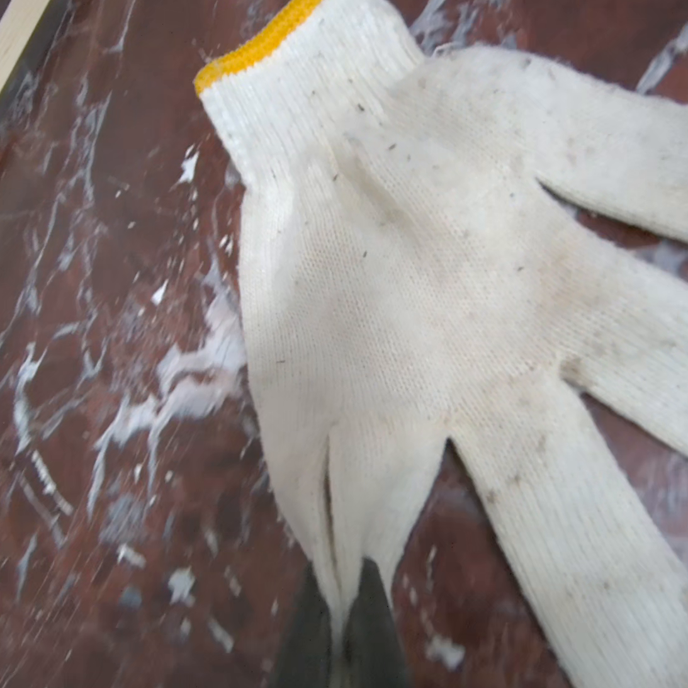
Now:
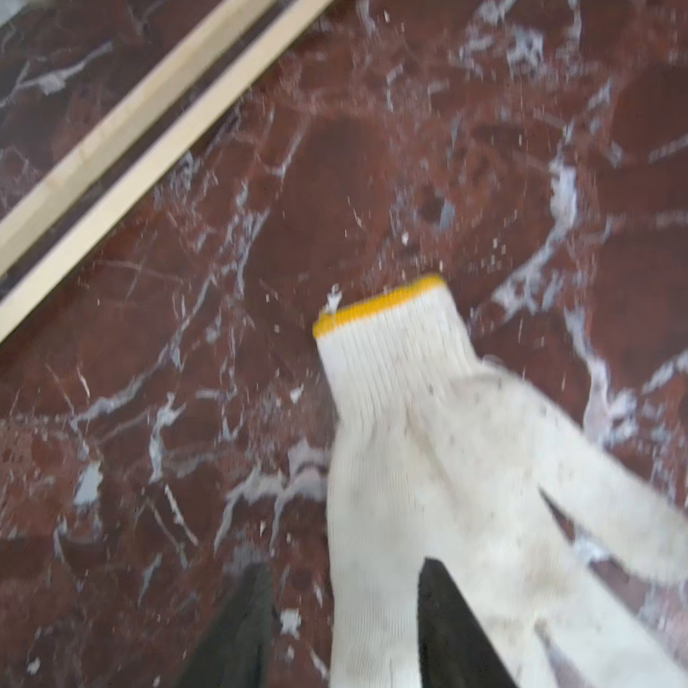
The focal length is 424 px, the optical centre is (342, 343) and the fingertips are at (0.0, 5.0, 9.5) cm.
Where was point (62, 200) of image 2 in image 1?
out of view
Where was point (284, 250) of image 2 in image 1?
[131, 130]
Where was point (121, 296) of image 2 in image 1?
out of view
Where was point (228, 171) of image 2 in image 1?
[66, 73]
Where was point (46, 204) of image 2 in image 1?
out of view
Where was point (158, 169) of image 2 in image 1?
out of view
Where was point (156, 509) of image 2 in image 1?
[26, 483]
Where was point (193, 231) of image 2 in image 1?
[38, 153]
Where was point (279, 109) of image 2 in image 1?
out of view
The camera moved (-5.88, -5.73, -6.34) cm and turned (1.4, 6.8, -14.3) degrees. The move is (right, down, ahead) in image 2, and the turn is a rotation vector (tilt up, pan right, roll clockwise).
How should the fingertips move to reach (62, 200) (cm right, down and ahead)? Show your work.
In image 1: out of view, so can't triangulate
Estimated depth ~ 23.4 cm
Right of the camera ~ -15.5 cm
Down from the camera ~ -7.4 cm
Offset = (right, down, depth) - fingertips = (-15.5, -7.4, 23.4) - (0.0, 5.0, 9.5) = (-15.5, -12.4, 13.9) cm
Between the fingers? no
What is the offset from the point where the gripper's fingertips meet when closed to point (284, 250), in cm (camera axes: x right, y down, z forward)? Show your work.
In image 1: (131, 130)
Lens distortion: small
Corrected for the turn = (131, 130) rotated by (-1.4, -6.8, 14.3) degrees = (131, 76)
Disparity in y = 76 - 250 = -174 px
Pixels from centre = 76 - 343 = -267 px
Depth = (focal length * move down - pixels from centre * move ahead) / disparity = (424 * (-5.73) - (-267) * (-6.34)) / (-174) = (-2429.52 - 1692.78) / (-174) = -4122.3 / (-174) = 23.7 cm
Right of the camera ~ -3.2 cm
Down from the camera ~ -4.9 cm
Offset = (right, down, depth) - fingertips = (-3.2, -4.9, 23.7) - (0.0, 5.0, 9.5) = (-3.2, -9.9, 14.2) cm
Between the fingers? no
